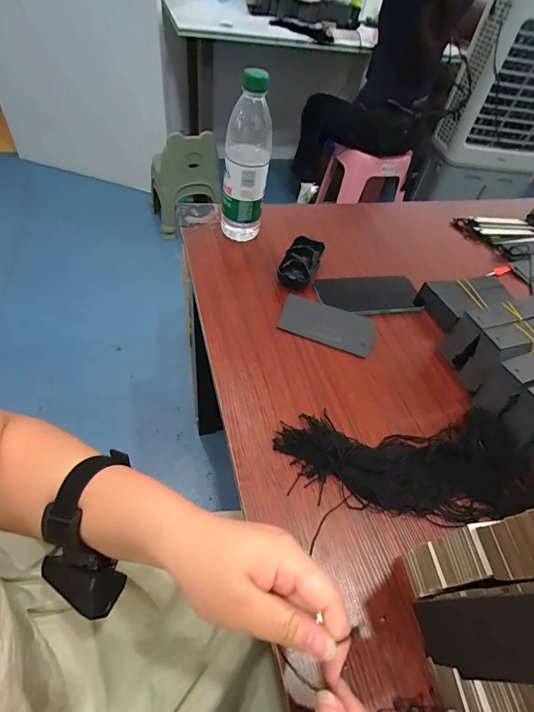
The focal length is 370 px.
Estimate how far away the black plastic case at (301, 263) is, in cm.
56.6
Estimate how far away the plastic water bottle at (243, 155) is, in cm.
53.1
